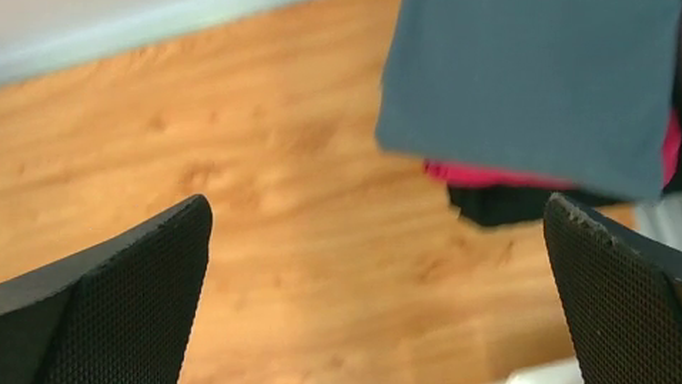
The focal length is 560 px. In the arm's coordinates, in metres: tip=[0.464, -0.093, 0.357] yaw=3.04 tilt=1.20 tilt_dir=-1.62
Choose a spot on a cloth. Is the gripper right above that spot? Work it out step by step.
Cloth: at (530, 60)
Going straight down, the gripper lands at: (439, 288)
Error right in the picture ≈ 0.077 m
Error up in the picture ≈ 0.156 m
Picture right, in the arm's axes = (cos(yaw), sin(yaw)) = (cos(3.04), sin(3.04)) = (-0.995, 0.101)
Picture up, in the arm's axes = (-sin(yaw), cos(yaw)) = (-0.101, -0.995)
Move = error right × picture right + error up × picture up = 0.077 × (-0.995, 0.101) + 0.156 × (-0.101, -0.995) = (-0.092, -0.147) m
New position = tip + move = (0.464, -0.093) + (-0.092, -0.147) = (0.372, -0.240) m
Length of the move = √((-0.092)² + (-0.147)²) = 0.173 m
Lined up (within 0.02 m)? 0.173 ≥ 0.02, so no
